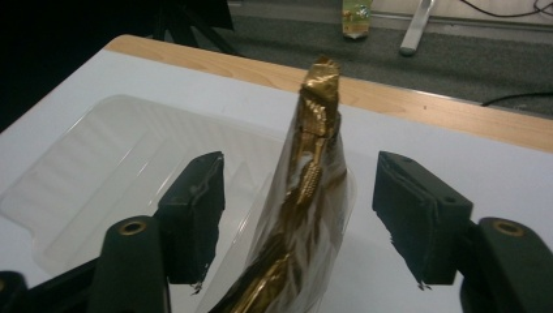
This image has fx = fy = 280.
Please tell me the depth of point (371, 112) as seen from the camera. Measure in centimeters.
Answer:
31.1
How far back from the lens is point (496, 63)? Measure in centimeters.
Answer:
120.0
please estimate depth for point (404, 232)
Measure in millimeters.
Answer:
84
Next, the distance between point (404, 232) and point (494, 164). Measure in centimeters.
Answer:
23.7
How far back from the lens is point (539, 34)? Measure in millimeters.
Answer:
1251
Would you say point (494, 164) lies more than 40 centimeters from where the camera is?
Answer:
No
